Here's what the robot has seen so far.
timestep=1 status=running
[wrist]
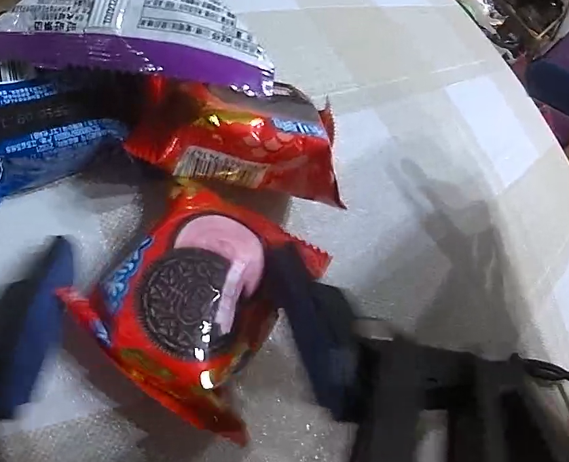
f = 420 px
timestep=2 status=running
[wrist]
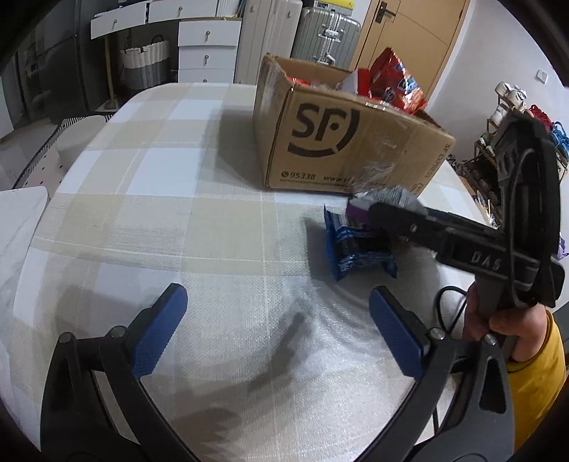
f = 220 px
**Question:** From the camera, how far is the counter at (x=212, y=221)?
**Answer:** 18.5 centimeters

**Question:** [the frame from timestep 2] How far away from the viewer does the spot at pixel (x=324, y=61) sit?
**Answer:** 102.1 centimeters

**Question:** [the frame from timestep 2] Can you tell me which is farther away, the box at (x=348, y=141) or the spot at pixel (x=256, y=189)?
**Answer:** the spot at pixel (x=256, y=189)

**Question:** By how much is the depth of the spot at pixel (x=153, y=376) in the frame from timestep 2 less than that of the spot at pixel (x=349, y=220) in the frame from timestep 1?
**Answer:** 7.9 centimeters

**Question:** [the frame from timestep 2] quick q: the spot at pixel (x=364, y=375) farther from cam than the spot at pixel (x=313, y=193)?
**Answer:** no

